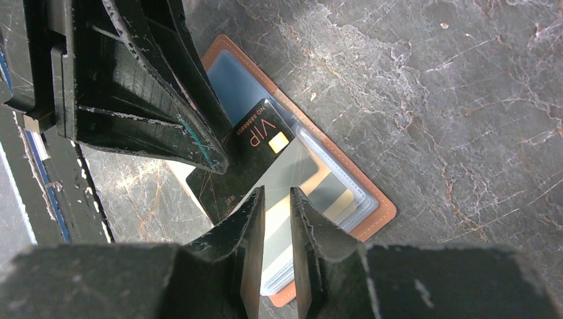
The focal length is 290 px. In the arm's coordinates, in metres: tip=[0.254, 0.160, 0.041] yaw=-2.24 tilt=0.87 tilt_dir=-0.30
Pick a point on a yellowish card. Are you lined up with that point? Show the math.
Yellowish card: at (332, 193)
Going straight down, the gripper lands at: (299, 182)
Gap right in the image ≈ 0.023 m
Gap up in the image ≈ -0.003 m
Image right, in the arm's axes = (cos(yaw), sin(yaw)) = (cos(-2.24), sin(-2.24)) = (-0.620, -0.784)
Image up, in the arm's axes = (-sin(yaw), cos(yaw)) = (0.784, -0.620)
Move = gap right · image right + gap up · image up = 0.023 · (-0.620, -0.784) + (-0.003) · (0.784, -0.620) = (-0.017, -0.016) m
Target = tip + move = (0.254, 0.160) + (-0.017, -0.016) = (0.237, 0.144) m
Distance to move = √((-0.017)² + (-0.016)²) = 0.023 m
Lined up (within 0.02 m)? 0.023 ≥ 0.02, so no
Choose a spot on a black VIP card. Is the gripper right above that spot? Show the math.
Black VIP card: at (249, 156)
Going straight down, the gripper lands at: (299, 182)
Gap right in the image ≈ -0.028 m
Gap up in the image ≈ 0.016 m
Image right, in the arm's axes = (cos(yaw), sin(yaw)) = (cos(-2.24), sin(-2.24)) = (-0.620, -0.784)
Image up, in the arm's axes = (-sin(yaw), cos(yaw)) = (0.784, -0.620)
Move = gap right · image right + gap up · image up = -0.028 · (-0.620, -0.784) + 0.016 · (0.784, -0.620) = (0.030, 0.012) m
Target = tip + move = (0.254, 0.160) + (0.030, 0.012) = (0.284, 0.172) m
Distance to move = √(0.030² + 0.012²) = 0.032 m
Lined up (within 0.02 m)? 0.032 ≥ 0.02, so no
